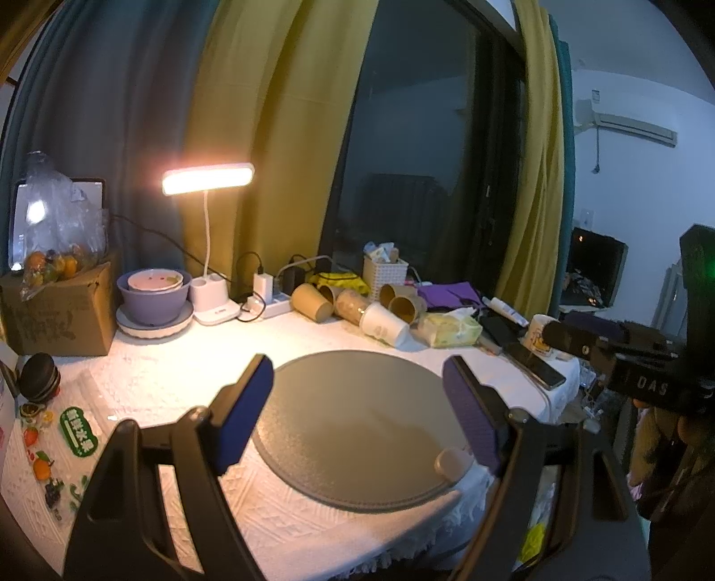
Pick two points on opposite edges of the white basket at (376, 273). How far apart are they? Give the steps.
Physical size: about 11.6 cm
Edges: (362, 278), (404, 281)
Apparent size = sqrt((404 - 362)^2 + (281 - 278)^2) = 42 px
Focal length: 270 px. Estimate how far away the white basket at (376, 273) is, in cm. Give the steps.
Distance from the camera = focal length * physical size / apparent size = 270 * 11.6 / 42 = 74.6 cm
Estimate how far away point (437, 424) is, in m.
0.331
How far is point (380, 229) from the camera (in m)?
0.934
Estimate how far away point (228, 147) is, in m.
0.445
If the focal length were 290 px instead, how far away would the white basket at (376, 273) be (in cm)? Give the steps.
Distance from the camera = focal length * physical size / apparent size = 290 * 11.6 / 42 = 80.1 cm
